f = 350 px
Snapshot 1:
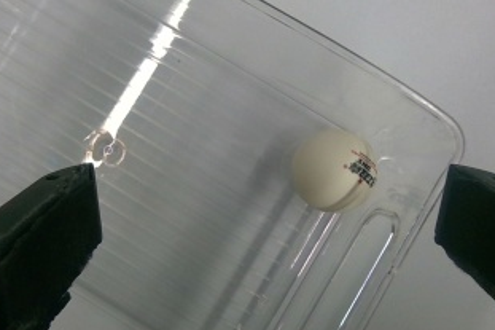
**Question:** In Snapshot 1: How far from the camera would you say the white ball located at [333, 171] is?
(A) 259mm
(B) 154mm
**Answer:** (B) 154mm

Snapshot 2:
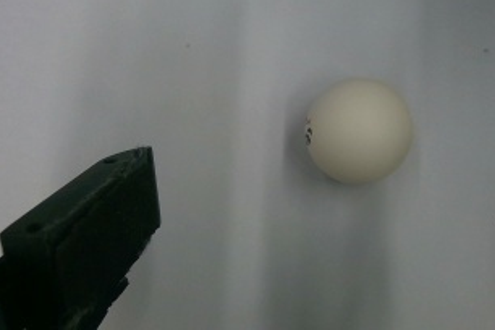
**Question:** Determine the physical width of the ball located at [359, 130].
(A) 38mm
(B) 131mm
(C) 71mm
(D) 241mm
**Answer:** (A) 38mm

